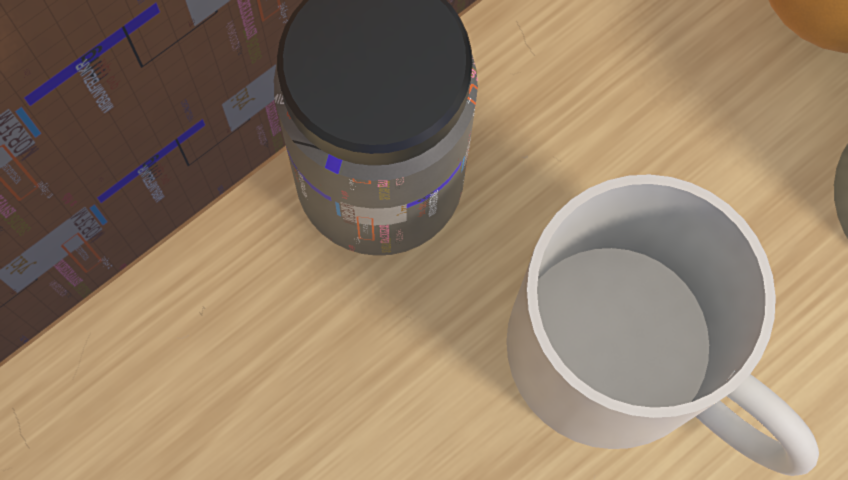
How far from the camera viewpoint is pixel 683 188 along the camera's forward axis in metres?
0.43

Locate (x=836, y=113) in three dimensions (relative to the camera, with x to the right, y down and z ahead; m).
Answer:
(0.156, -0.048, 0.527)

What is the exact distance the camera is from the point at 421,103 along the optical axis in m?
0.40

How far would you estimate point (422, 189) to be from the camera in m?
0.44

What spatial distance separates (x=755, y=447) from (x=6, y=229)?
506 millimetres

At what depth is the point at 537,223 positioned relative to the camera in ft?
1.69

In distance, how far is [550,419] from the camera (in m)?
0.48

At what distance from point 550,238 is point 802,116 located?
0.500 ft

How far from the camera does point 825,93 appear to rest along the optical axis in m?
0.53

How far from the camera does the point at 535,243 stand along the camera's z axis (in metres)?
0.51

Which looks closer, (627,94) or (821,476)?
(821,476)

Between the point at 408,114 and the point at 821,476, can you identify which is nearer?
the point at 408,114

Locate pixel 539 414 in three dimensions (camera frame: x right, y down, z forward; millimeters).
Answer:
(41, 61, 490)

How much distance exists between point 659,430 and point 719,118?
0.449ft

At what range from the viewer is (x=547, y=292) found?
0.50 m

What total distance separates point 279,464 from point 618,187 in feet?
0.52

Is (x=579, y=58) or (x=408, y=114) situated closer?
(x=408, y=114)
